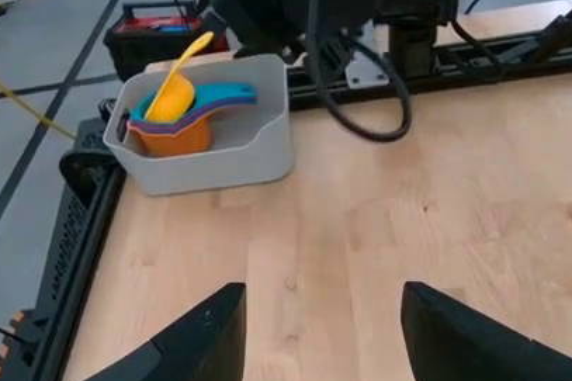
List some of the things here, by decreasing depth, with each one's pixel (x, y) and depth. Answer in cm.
yellow measuring spoon: [176, 94], 49.2 cm
gray plastic bin: [253, 144], 45.9 cm

